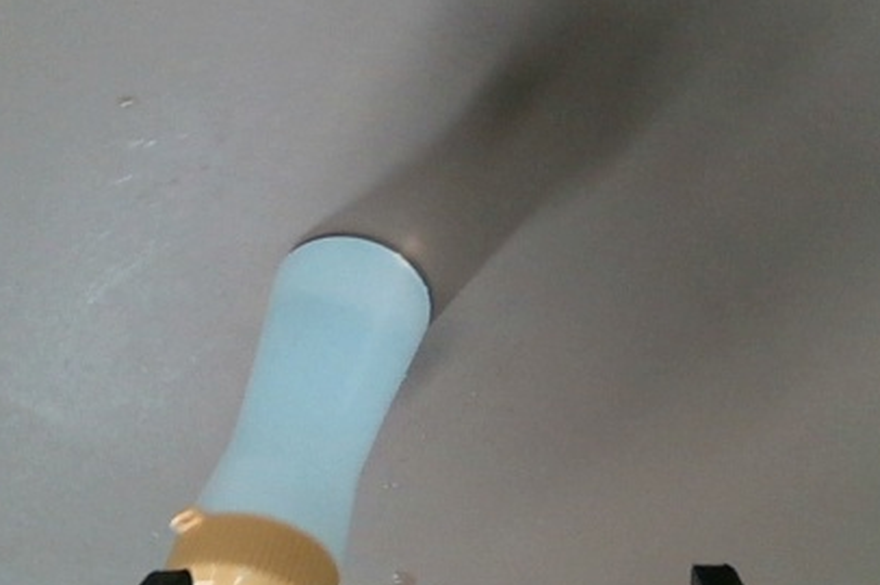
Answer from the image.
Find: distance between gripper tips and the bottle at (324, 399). 6.0 in.
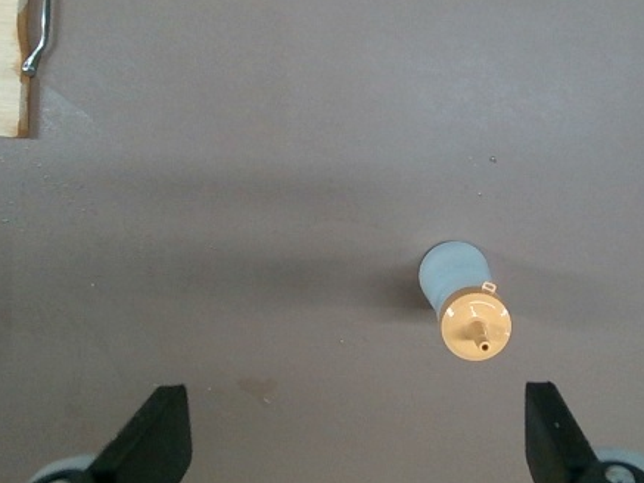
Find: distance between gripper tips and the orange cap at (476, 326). 10.8 in.
